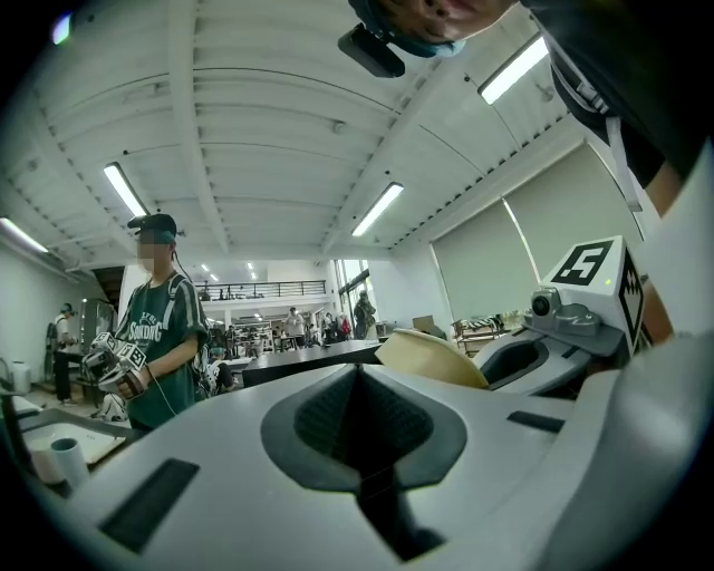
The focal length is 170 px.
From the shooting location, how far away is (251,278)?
15.436ft

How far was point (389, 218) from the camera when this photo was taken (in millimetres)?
3597

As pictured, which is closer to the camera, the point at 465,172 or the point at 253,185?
the point at 253,185

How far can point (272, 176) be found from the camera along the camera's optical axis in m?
1.966

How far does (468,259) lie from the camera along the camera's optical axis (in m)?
3.377

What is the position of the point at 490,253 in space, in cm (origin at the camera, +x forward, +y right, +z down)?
(294.4, 275.7, -62.6)

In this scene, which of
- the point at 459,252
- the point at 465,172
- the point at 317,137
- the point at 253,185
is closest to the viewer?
the point at 317,137

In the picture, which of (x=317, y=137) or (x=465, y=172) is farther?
(x=465, y=172)

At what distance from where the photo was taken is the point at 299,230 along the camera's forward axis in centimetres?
335.8

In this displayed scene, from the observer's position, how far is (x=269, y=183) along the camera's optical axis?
2.059 m

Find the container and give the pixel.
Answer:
(430, 358)

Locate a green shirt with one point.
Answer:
(163, 325)

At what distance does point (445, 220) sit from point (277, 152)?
11.787 feet

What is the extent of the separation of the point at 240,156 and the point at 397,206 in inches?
111.48

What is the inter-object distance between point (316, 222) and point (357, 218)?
2.796 ft

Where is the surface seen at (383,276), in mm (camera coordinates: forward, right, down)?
(5526, 851, -258)

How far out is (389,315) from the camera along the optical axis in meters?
5.432

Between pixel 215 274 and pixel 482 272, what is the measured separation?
699.7 centimetres

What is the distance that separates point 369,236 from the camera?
4275mm
